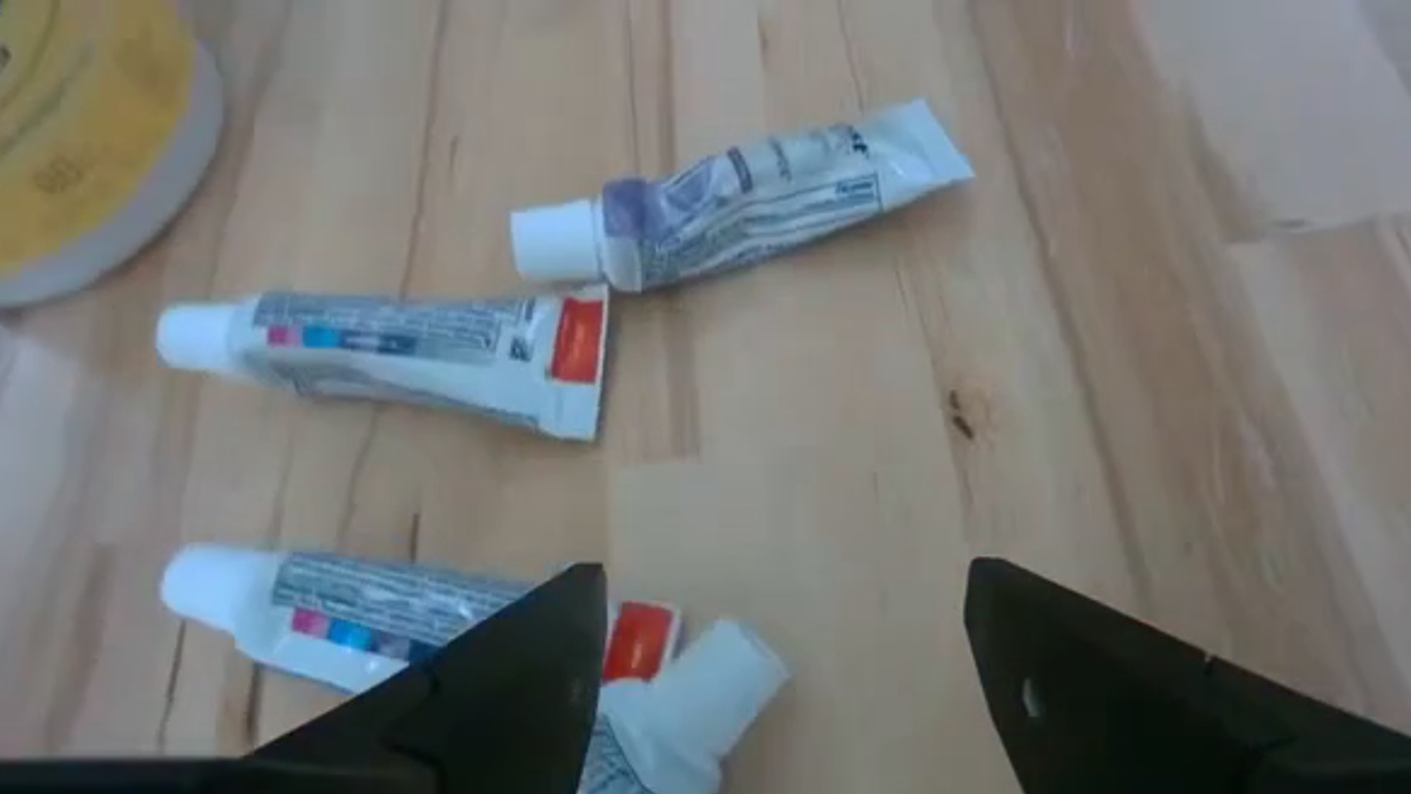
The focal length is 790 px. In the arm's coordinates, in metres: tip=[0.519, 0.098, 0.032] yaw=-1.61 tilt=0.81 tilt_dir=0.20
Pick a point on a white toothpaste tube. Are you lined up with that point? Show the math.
White toothpaste tube: at (502, 359)
Going straight down, the gripper lands at: (831, 634)
Offset right in the picture ≈ -0.064 m
Offset up in the picture ≈ 0.058 m
Picture right, in the arm's axes = (cos(yaw), sin(yaw)) = (cos(-1.61), sin(-1.61)) = (-0.039, -0.999)
Picture up, in the arm's axes = (-sin(yaw), cos(yaw)) = (0.999, -0.039)
Move = offset right × picture right + offset up × picture up = -0.064 × (-0.039, -0.999) + 0.058 × (0.999, -0.039) = (0.060, 0.062) m
Target = tip + move = (0.519, 0.098) + (0.060, 0.062) = (0.579, 0.160) m
Length of the move = √(0.060² + 0.062²) = 0.086 m
Lined up (within 0.02 m)? 0.086 ≥ 0.02, so no
